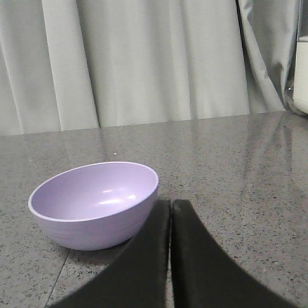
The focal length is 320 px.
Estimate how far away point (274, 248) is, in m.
0.31
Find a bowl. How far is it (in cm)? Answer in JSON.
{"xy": [95, 201], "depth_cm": 38.7}
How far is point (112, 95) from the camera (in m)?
0.80
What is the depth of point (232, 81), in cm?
77.8
